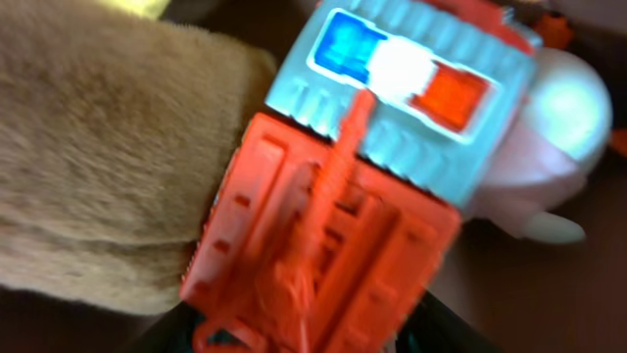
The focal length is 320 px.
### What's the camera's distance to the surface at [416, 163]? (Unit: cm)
approx. 6.3 cm

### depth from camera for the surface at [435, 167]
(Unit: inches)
approx. 2.5 in

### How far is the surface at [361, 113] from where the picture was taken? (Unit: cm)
approx. 6.2 cm

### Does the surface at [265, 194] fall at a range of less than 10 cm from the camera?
yes

